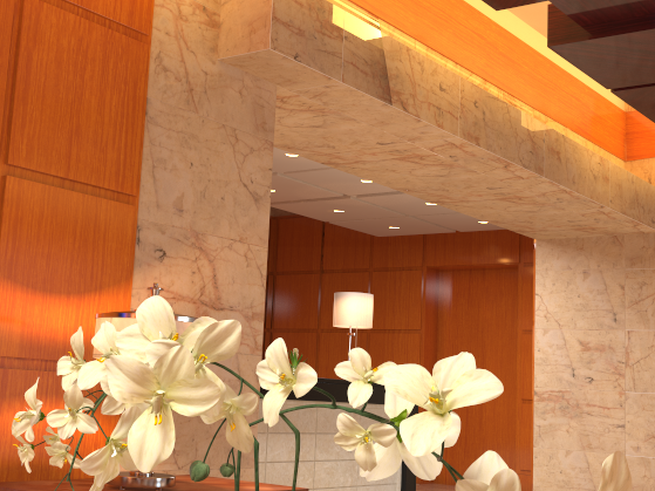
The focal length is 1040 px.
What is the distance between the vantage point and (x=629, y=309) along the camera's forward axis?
10310mm

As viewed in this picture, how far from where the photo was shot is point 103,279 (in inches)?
185

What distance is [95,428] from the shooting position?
3.68 ft

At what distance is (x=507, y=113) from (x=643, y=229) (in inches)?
124

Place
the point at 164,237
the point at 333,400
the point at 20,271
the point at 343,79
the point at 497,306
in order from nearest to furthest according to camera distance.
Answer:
the point at 333,400, the point at 20,271, the point at 164,237, the point at 343,79, the point at 497,306

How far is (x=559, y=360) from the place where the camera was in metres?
10.7

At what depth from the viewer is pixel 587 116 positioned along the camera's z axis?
9.74 m

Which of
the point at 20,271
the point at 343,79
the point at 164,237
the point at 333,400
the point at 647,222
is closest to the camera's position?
the point at 333,400

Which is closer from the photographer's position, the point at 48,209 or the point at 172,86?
the point at 48,209

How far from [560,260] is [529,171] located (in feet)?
10.4

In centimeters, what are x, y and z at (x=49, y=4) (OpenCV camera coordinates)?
(-123, -107, 454)

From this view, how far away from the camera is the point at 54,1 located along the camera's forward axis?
456 centimetres

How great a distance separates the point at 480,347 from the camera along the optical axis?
13029 millimetres

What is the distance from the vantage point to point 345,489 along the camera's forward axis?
906cm

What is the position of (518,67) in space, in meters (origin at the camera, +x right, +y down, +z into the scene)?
(1.56, -1.46, 8.56)

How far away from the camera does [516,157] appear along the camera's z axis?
25.0 feet

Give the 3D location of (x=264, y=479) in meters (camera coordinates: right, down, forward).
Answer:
(-0.50, 1.83, 8.17)

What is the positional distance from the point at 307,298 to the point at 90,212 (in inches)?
380

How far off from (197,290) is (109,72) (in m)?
1.20

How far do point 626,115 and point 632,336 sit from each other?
2225mm

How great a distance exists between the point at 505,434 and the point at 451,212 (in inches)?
131

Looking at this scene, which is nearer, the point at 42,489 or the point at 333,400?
the point at 333,400

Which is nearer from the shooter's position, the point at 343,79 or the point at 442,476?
the point at 343,79
